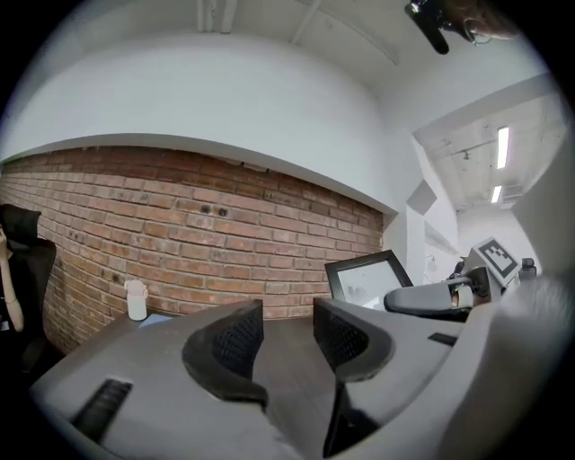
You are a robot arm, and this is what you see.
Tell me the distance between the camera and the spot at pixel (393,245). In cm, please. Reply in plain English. The depth is 81.8 cm.
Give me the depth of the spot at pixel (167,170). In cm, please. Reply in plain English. 44.6 cm or so.
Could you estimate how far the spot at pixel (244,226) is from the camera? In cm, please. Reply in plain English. 56.1 cm, roughly.
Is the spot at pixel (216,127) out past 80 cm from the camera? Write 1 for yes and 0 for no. 0
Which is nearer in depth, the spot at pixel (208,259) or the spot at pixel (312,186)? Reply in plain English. The spot at pixel (208,259) is nearer the lens.
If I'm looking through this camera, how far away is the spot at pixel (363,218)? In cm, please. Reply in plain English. Roughly 84.4 cm from the viewpoint.
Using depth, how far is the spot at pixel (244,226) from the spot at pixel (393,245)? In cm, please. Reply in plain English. Just about 97.7 cm.
